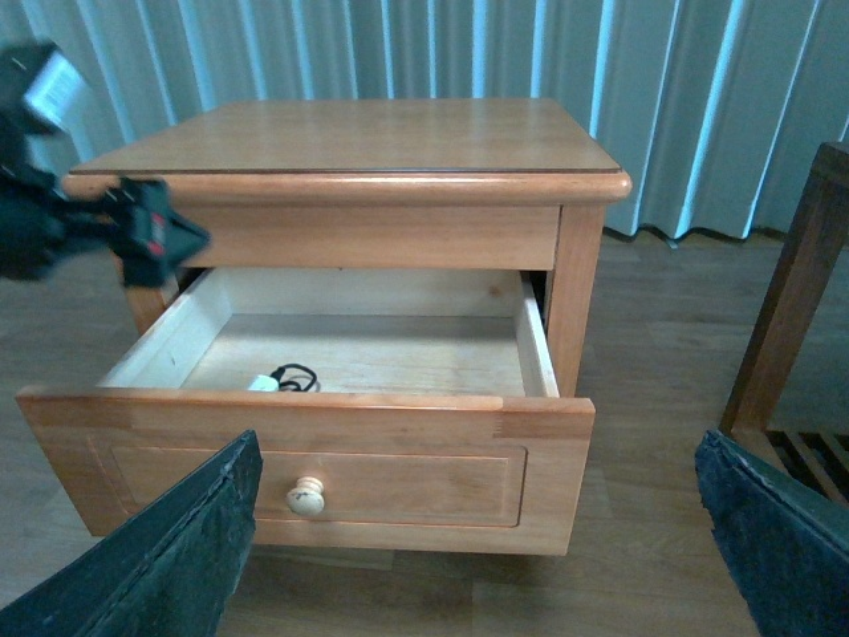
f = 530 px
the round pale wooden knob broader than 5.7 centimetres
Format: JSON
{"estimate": false}
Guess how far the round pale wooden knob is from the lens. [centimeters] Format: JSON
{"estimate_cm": 34}
